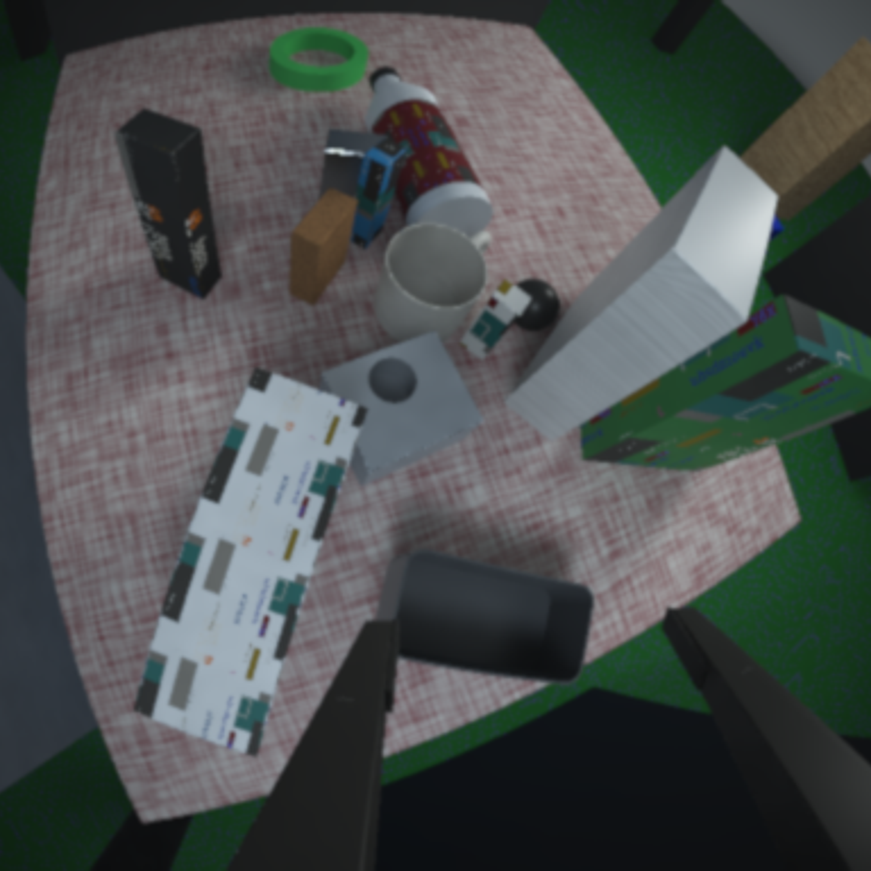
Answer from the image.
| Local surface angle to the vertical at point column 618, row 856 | 0 degrees |
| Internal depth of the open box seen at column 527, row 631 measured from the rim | 0.057 m |
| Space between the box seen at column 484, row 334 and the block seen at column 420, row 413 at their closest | 0.034 m |
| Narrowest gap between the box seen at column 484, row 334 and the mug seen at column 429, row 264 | 0.006 m |
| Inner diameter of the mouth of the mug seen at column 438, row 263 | 0.069 m |
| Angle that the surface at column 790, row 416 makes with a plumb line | 0 degrees |
